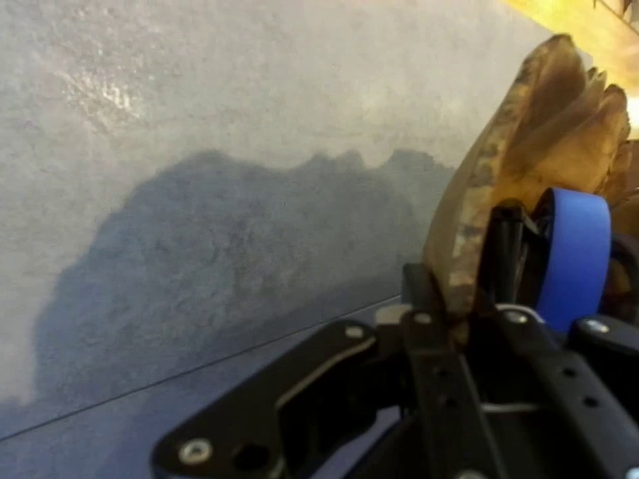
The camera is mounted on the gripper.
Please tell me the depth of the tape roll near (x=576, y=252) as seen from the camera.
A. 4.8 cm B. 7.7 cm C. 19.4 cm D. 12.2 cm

C

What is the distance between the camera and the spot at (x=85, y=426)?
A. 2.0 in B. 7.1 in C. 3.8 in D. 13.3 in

B

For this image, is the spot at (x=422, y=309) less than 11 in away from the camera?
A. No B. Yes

B

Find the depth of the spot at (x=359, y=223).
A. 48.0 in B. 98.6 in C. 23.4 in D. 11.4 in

D

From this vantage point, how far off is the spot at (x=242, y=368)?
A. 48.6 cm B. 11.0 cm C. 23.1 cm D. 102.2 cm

C

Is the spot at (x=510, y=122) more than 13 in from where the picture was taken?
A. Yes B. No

B

